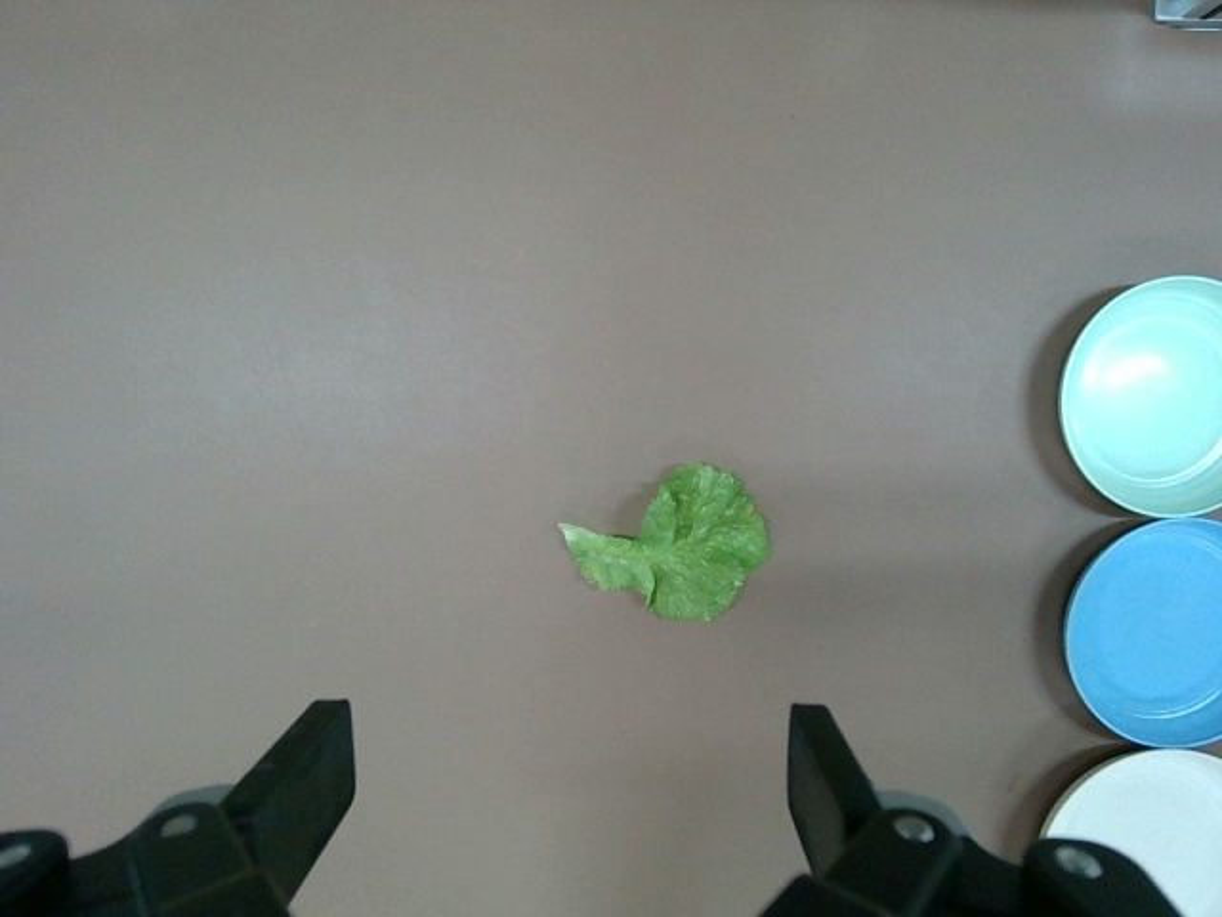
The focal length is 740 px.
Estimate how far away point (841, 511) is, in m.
0.627
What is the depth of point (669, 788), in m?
0.637
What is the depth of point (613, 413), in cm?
61.4
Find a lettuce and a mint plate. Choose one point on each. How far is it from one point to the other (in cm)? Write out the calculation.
Lettuce: pixel (682, 547), depth ~ 61.5 cm
Mint plate: pixel (1158, 398), depth ~ 61.9 cm
Difference in the image plane ~ 42.1 cm
Depth difference = 61.9 - 61.5 = 0.4 cm
Distance = sqrt(difference in the image plane**2 + depth difference**2) = sqrt(42.1**2 + 0.4**2) = 42.1 cm
